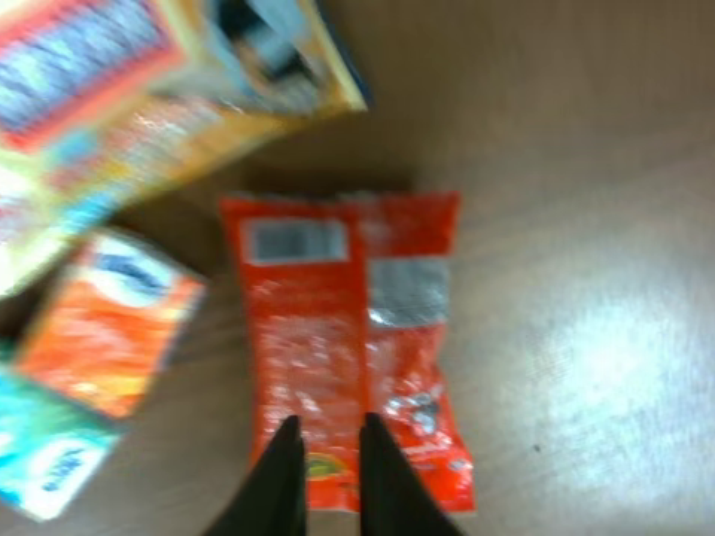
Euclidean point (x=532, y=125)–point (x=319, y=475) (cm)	21
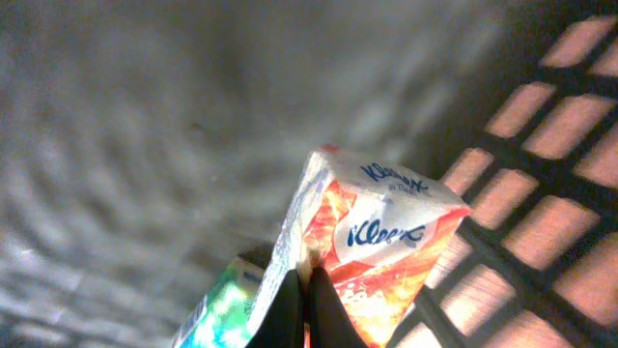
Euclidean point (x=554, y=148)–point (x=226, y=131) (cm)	14
